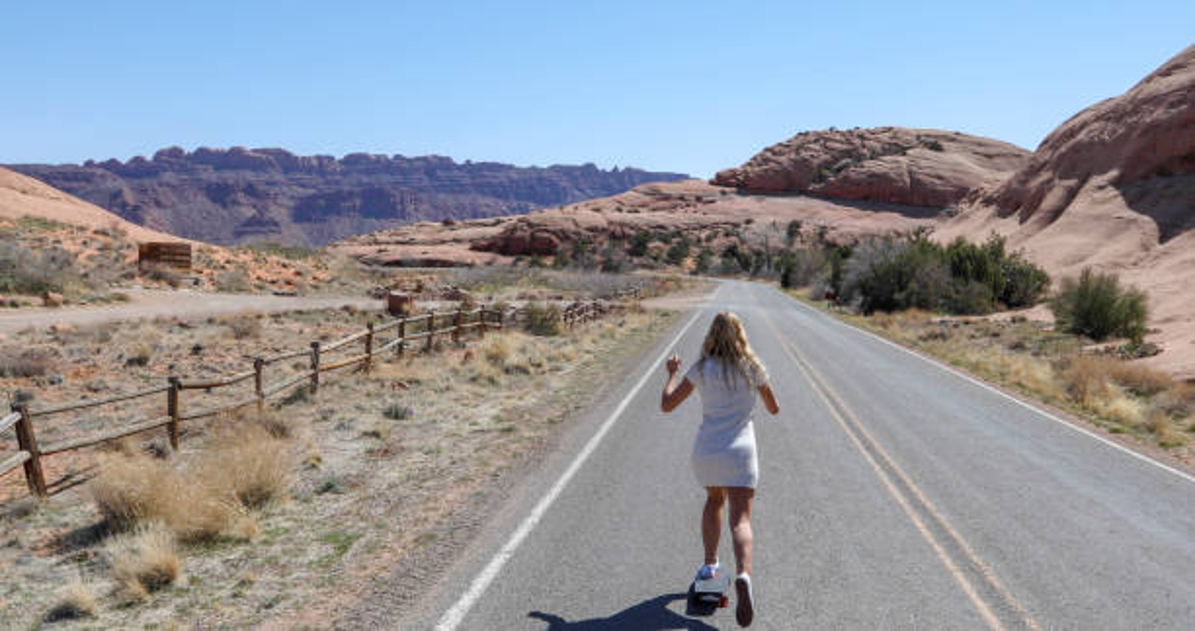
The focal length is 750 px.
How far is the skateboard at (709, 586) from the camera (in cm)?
465.2
